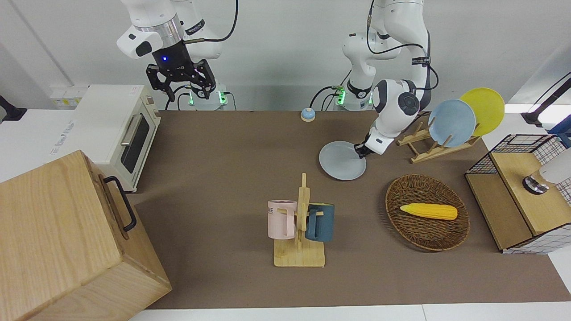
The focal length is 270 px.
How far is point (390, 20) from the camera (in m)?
0.82
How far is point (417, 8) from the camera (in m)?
0.79
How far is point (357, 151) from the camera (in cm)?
102.0
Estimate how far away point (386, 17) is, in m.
0.83
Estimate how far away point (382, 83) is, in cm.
85.9
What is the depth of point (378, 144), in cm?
88.9
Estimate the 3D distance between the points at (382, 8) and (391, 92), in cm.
40.1
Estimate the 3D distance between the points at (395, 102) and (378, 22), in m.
0.45
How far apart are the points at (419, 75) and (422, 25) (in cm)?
14.4
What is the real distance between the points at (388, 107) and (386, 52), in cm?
46.4
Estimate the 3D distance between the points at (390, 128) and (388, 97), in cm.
9.5
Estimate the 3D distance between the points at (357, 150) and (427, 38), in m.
0.41
